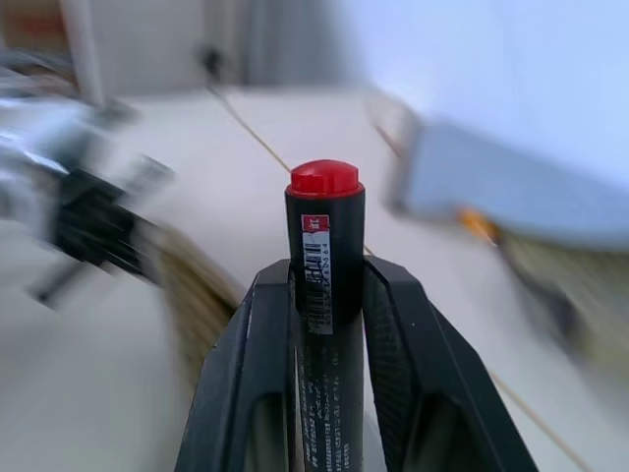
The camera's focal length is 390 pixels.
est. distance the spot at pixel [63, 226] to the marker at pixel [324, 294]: 21 centimeters
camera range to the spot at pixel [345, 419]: 11 centimeters
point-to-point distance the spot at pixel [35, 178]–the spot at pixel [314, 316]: 21 centimeters
